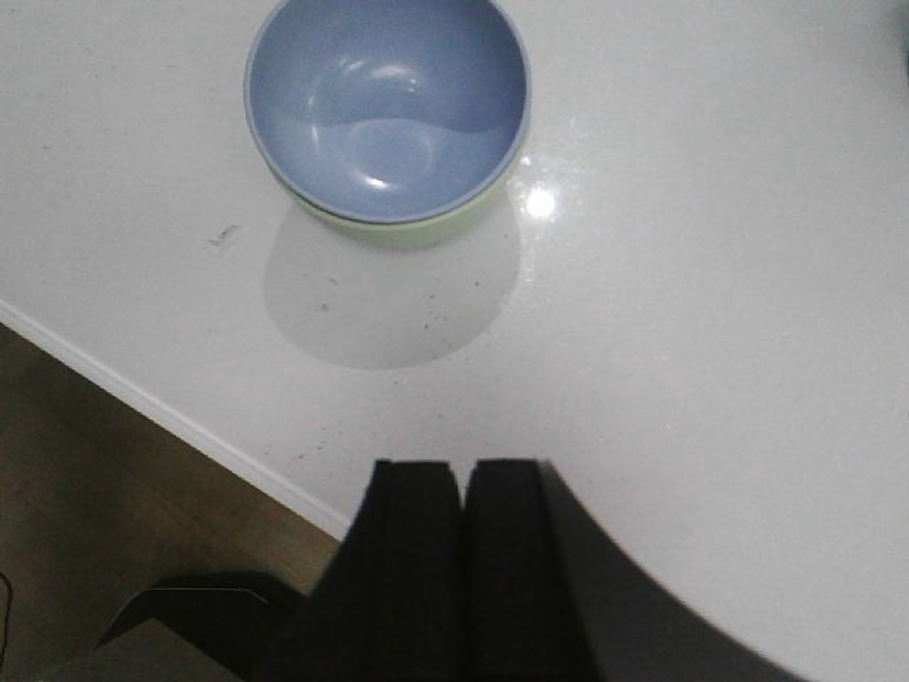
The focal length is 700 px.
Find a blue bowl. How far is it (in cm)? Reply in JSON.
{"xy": [387, 105], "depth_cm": 39.0}
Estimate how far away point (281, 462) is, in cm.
34.0
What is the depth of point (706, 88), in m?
0.416
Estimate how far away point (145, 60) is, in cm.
44.6
